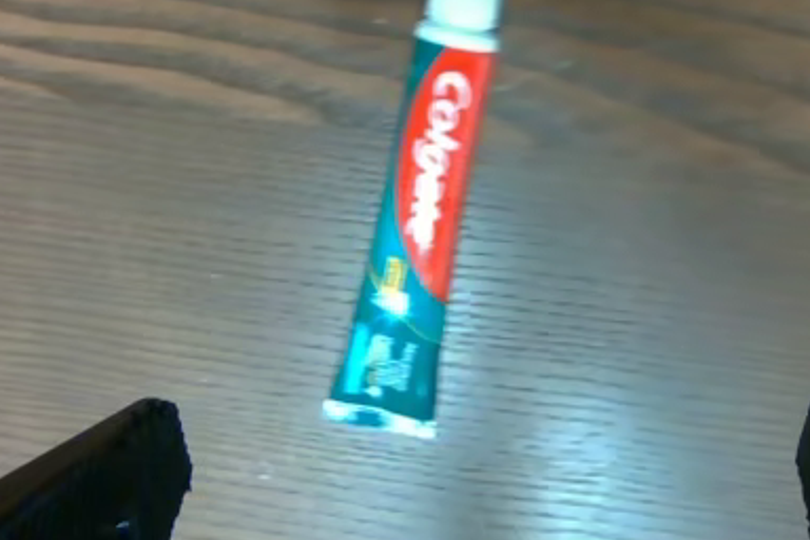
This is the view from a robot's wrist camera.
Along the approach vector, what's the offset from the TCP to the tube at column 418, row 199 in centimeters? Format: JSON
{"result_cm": 9.1}
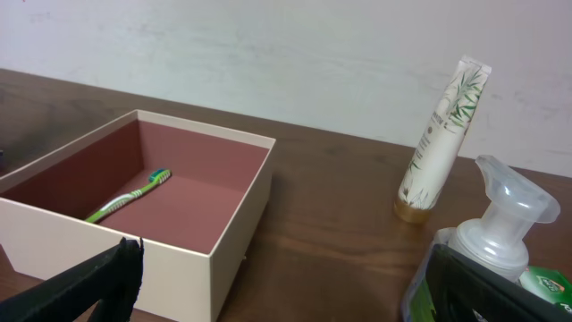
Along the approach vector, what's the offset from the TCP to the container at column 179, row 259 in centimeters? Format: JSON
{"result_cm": 8.1}
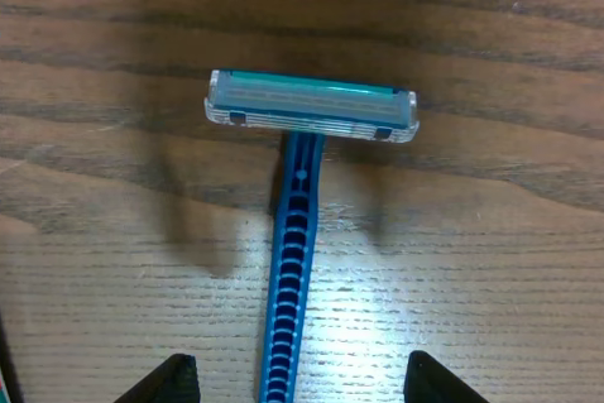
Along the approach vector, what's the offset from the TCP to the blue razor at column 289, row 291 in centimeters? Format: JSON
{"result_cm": 2.0}
